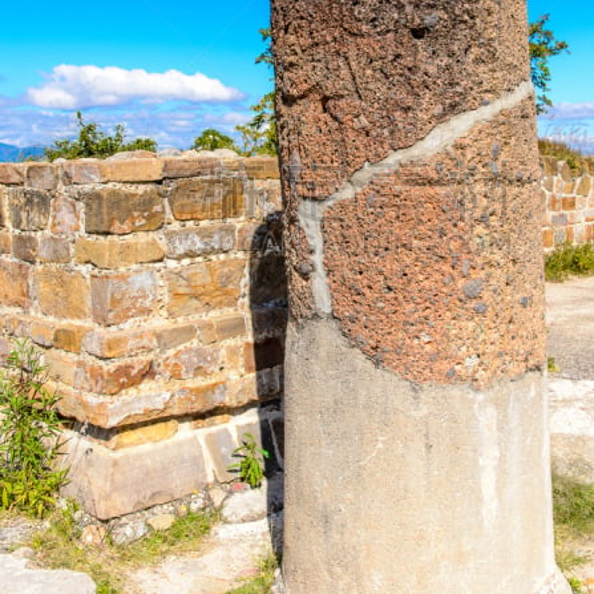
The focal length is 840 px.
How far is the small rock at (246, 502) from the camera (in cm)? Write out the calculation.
Endpoints: (221, 505), (267, 505)
Real span: about 21.2 cm
Apparent span = 267 - 221 = 46 px
Depth = focal length * real span / apparent span = 840 * 21.2 / 46 = 387.1 cm
